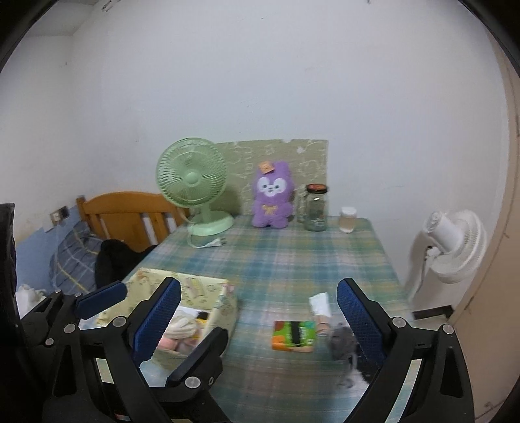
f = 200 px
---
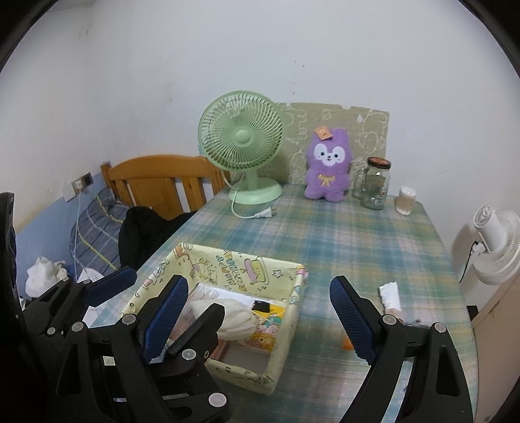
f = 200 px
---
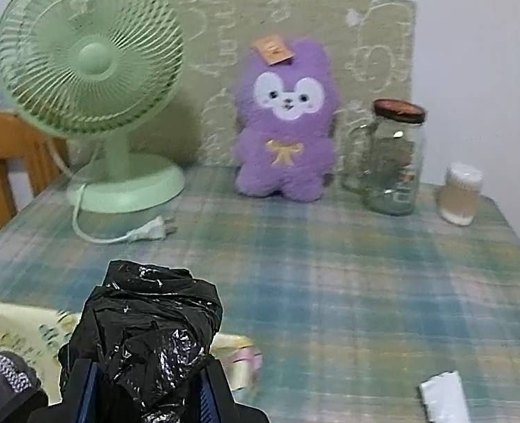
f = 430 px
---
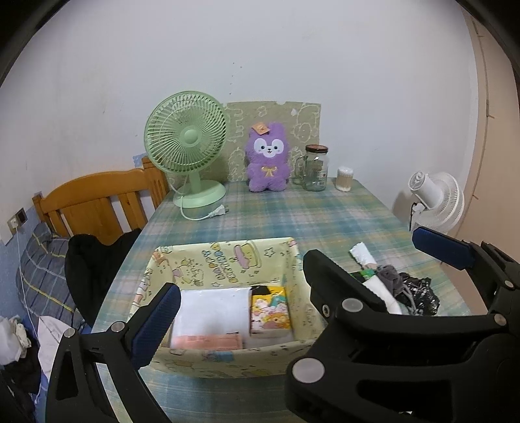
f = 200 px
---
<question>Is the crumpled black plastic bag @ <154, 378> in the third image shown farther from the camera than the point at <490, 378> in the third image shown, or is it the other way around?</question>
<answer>Between the crumpled black plastic bag @ <154, 378> in the third image shown and the point at <490, 378> in the third image shown, the more distant from the lens is the point at <490, 378> in the third image shown.</answer>
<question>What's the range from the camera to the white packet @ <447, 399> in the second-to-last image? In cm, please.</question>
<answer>In camera coordinates, the white packet @ <447, 399> in the second-to-last image has a depth of 28.7 cm.</answer>
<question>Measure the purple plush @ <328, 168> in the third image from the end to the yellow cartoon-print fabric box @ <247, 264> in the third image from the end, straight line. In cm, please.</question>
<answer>distance from the purple plush @ <328, 168> in the third image from the end to the yellow cartoon-print fabric box @ <247, 264> in the third image from the end is roughly 39.4 cm</answer>
